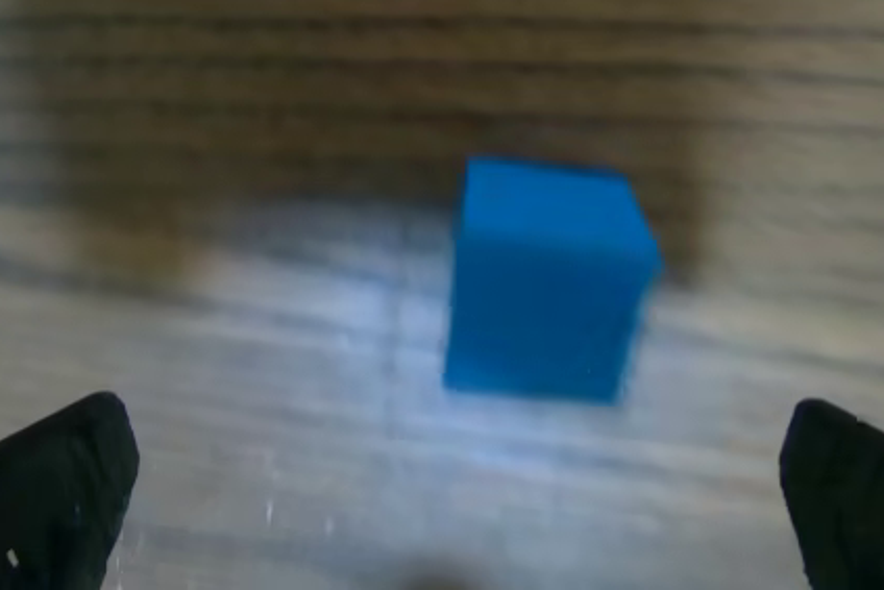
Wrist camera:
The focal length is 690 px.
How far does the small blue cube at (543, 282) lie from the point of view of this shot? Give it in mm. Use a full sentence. The distance from the camera to the small blue cube at (543, 282) is 89 mm.
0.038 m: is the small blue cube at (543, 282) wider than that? nope
